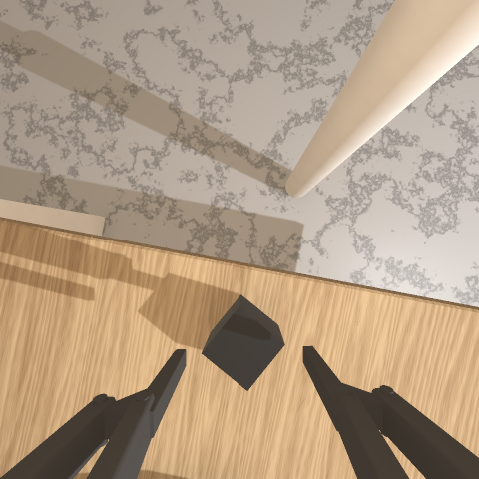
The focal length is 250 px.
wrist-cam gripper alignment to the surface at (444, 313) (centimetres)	15.1 to the right, then 0.8 up
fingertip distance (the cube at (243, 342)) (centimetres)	1.6
